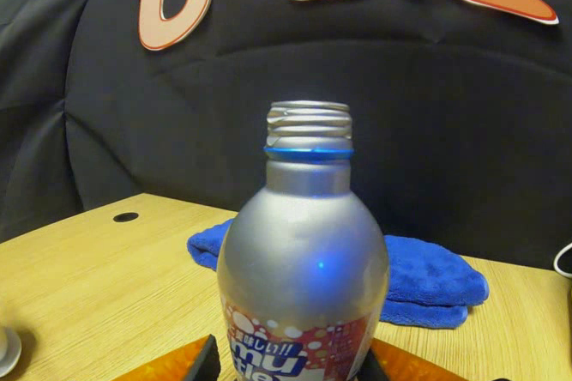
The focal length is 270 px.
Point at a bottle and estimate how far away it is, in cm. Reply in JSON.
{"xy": [302, 263], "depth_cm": 7.5}
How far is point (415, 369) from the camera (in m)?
0.097
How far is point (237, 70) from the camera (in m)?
0.326
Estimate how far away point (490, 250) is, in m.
0.289
